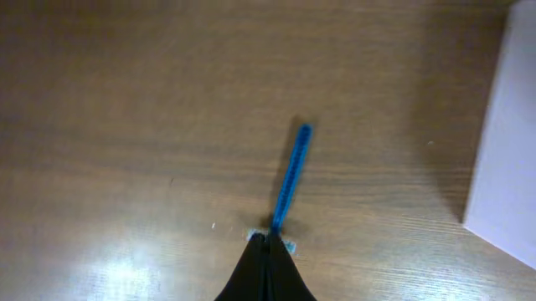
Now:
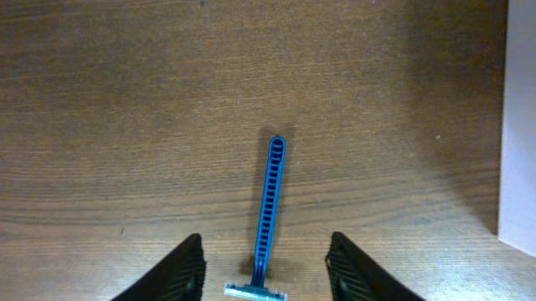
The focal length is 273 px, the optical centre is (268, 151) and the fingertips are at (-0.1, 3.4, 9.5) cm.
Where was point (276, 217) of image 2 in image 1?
[296, 186]
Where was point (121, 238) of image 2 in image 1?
[170, 187]
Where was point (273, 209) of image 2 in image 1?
[294, 180]
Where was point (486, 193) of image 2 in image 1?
[459, 190]
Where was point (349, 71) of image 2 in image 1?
[371, 81]
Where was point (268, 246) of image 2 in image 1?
[286, 207]
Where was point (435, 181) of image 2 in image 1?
[422, 176]
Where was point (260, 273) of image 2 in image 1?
[276, 227]
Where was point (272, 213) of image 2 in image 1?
[293, 183]
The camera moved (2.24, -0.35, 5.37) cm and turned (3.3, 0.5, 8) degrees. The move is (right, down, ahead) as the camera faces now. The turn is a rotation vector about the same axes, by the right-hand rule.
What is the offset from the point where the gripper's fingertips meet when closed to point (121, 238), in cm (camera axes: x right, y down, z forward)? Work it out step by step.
In image 1: (170, 187)
Lens distortion: small
With the camera's turn undone = (170, 187) rotated by (-3.3, -0.5, -8) degrees = (173, 217)
Disparity in x = 173 − 121 = 52 px
Pixels from centre = 173 − 268 = -95 px
Depth = (focal length × move right − pixels from centre × move ahead) / disparity = (273 × 2.24 − (-95) × 5.37) / 52 = (611.52 − (-510.15)) / 52 = 1121.67 / 52 = 21.6 cm
Right of the camera ≈ -11.8 cm
Down from the camera ≈ 7.0 cm
Offset = (right, down, depth) − fingertips = (-11.8, 7.0, 21.6) − (-0.1, 3.4, 9.5) = (-11.7, 3.6, 12.1) cm
Between the fingers? no
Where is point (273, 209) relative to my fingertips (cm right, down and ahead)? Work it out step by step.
In image 1: (294, 180)
Lens distortion: small
With the camera's turn undone = (294, 180) rotated by (-3.3, -0.5, -8) degrees = (297, 192)
Disparity in x = 297 − 273 = 24 px
Pixels from centre = 297 − 268 = 29 px
Depth = (focal length × move right − pixels from centre × move ahead) / disparity = (273 × 2.24 − 29 × 5.37) / 24 = (611.52 − 155.73) / 24 = 455.79 / 24 = 19.0 cm
Right of the camera = (x − centre x) × depth / focal length = (273 − 268) × 19.0 / 273 = 0.3 cm
Down from the camera = (y − centre y) × depth / focal length = (209 − 151) × 19.0 / 273 = 4.0 cm
Offset = (right, down, depth) − fingertips = (0.3, 4.0, 19.0) − (-0.1, 3.4, 9.5) = (0.4, 0.6, 9.5) cm
Between the fingers? no
